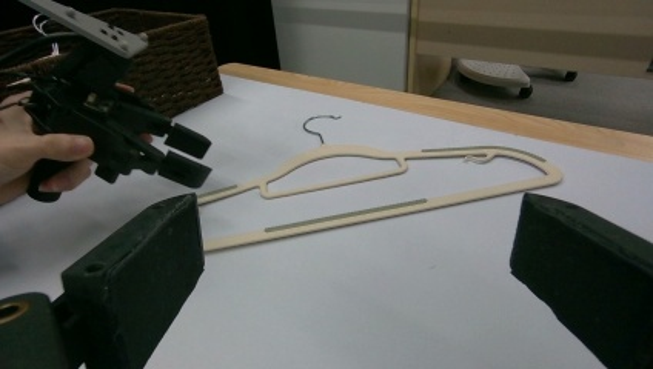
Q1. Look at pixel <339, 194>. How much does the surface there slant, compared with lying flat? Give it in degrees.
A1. ~0 degrees

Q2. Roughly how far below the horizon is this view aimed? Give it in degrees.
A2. ~39 degrees

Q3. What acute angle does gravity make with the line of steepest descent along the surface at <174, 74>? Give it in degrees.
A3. ~1 degree

